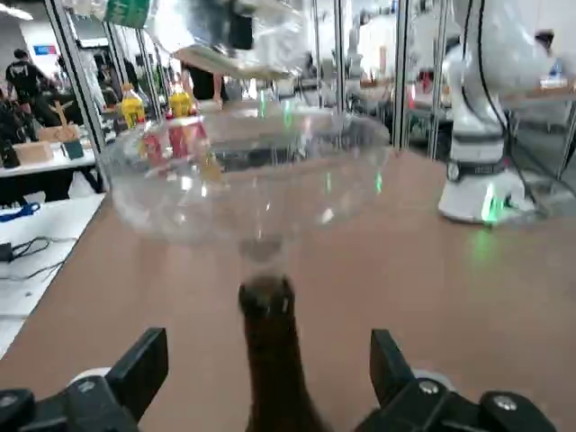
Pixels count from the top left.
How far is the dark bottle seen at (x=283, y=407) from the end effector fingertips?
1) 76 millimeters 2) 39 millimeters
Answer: 1
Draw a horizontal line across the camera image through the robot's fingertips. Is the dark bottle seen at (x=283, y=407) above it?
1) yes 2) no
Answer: 2
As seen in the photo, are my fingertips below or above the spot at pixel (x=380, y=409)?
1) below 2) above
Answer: 2
